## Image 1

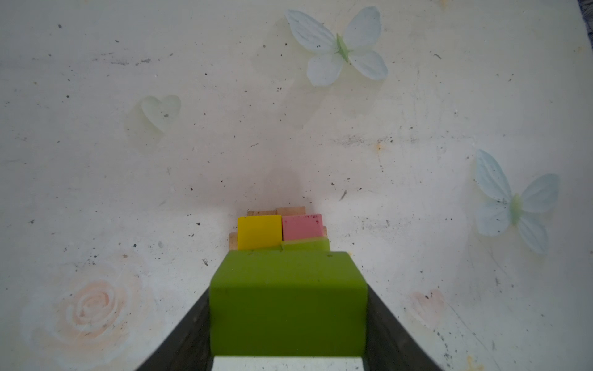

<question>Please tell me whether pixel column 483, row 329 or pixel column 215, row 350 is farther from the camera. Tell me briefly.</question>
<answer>Pixel column 483, row 329 lies farther out.</answer>
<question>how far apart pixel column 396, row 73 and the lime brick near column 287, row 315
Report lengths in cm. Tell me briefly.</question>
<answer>About 24.0 cm apart.</answer>
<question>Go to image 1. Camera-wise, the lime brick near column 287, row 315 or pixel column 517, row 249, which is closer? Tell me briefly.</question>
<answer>Closer: the lime brick near column 287, row 315</answer>
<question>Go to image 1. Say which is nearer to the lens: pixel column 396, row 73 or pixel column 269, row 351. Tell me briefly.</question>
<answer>Pixel column 269, row 351.</answer>
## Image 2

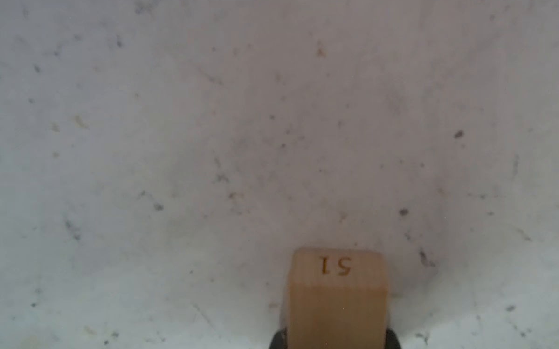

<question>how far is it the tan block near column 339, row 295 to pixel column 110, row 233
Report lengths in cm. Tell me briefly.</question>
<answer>Somewhere around 6.7 cm.</answer>
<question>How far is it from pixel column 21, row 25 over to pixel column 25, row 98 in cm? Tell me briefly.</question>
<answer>Approximately 1.6 cm.</answer>
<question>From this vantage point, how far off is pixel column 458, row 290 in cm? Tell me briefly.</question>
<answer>Close to 8.3 cm.</answer>
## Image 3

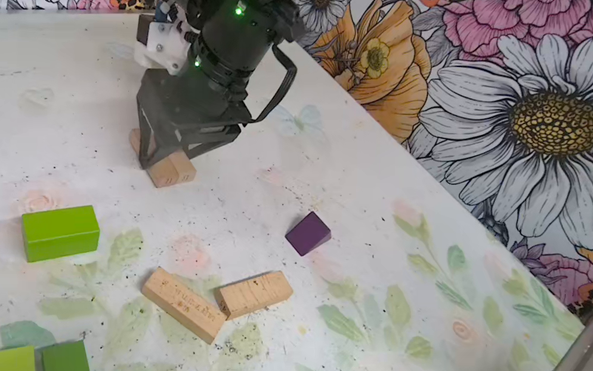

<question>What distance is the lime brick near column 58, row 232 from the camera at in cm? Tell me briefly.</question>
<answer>Depth: 29.7 cm.</answer>
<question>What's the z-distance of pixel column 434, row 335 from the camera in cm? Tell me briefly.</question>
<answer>The camera is 47.6 cm from pixel column 434, row 335.</answer>
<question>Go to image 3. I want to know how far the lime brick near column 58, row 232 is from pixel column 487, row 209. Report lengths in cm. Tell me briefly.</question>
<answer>Straight line: 66.3 cm.</answer>
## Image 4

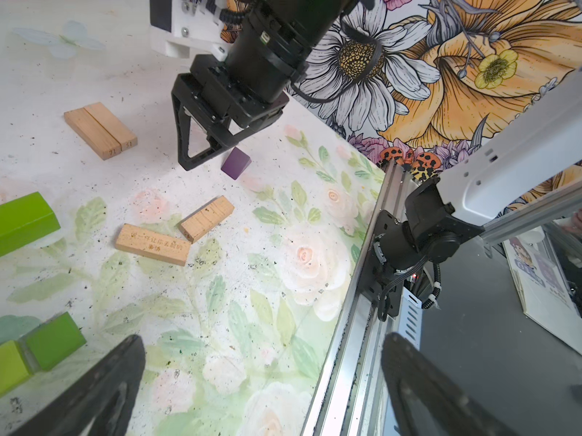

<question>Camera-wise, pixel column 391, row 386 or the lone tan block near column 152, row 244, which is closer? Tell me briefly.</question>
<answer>Pretty sure it's pixel column 391, row 386.</answer>
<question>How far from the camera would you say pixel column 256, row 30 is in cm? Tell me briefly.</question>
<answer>18.4 cm or so.</answer>
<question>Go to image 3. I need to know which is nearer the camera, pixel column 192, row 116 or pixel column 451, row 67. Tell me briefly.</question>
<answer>That would be pixel column 192, row 116.</answer>
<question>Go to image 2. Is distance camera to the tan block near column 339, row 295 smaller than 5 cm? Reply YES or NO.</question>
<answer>NO</answer>
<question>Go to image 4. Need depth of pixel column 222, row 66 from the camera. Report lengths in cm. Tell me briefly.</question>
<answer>Depth: 20.6 cm.</answer>
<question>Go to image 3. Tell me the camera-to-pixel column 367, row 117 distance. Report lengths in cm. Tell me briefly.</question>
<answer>That's 74.1 cm.</answer>
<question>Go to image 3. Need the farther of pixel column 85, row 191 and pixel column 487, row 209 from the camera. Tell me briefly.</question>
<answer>Pixel column 487, row 209 sits farther back.</answer>
